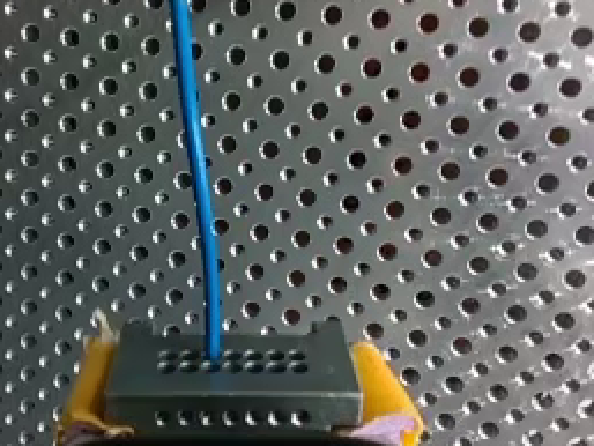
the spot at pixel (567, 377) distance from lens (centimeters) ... 33.1
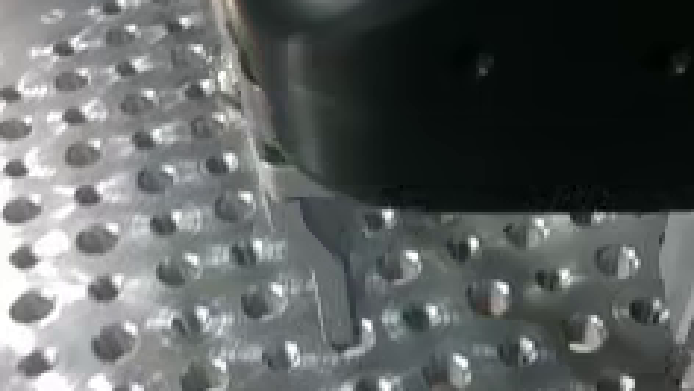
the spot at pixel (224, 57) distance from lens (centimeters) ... 23.7
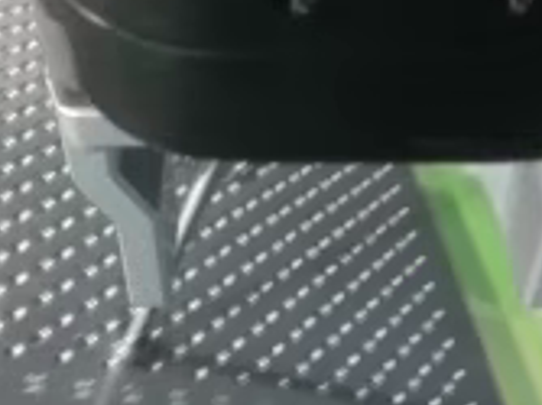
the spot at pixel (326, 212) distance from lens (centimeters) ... 55.0
